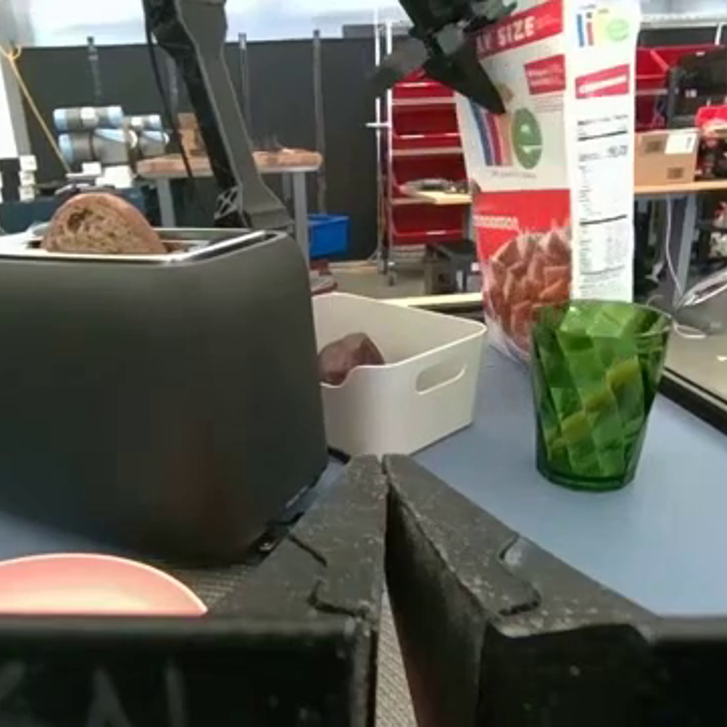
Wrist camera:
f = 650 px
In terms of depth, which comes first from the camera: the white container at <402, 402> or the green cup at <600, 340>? The green cup is closest.
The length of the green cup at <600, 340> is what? I'd guess 13.1 centimeters.
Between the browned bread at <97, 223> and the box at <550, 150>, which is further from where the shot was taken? The box, I'd say.
